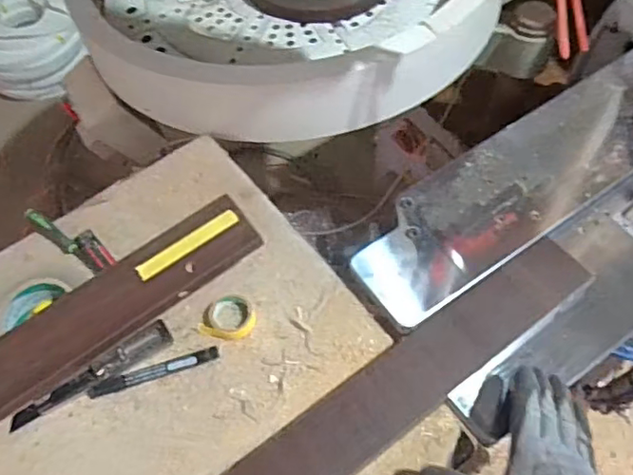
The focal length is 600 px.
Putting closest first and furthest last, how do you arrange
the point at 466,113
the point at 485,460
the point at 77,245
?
1. the point at 485,460
2. the point at 77,245
3. the point at 466,113

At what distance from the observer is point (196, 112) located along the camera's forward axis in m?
0.787

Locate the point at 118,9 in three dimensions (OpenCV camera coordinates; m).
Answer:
(-0.305, -0.352, 0.921)

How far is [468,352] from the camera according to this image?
58.6cm

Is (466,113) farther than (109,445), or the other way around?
(466,113)

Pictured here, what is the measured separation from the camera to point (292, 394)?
597 mm

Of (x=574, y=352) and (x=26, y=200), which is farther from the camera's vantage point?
(x=26, y=200)

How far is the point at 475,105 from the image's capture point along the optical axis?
1.080 metres

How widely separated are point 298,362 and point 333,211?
108.5 cm

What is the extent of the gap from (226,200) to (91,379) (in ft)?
0.756

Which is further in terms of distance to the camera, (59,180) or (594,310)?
(59,180)

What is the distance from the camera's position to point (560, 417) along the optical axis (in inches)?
20.79

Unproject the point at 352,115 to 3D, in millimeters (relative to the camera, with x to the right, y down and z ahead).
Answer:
(45, -155, 759)

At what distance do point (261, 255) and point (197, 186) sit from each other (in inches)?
5.01

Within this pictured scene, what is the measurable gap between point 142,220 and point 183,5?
39.0 cm

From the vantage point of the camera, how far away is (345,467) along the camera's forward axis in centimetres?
54.4

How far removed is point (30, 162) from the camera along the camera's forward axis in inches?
76.38

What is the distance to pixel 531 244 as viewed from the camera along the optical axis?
0.649 meters

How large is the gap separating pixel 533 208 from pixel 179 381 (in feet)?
1.401

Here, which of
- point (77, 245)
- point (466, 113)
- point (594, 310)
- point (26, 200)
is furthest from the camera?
point (26, 200)

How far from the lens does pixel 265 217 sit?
2.308 ft

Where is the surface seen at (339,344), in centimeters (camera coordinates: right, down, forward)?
(2.4, 11.1, 62.0)

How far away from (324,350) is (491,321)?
6.73 inches
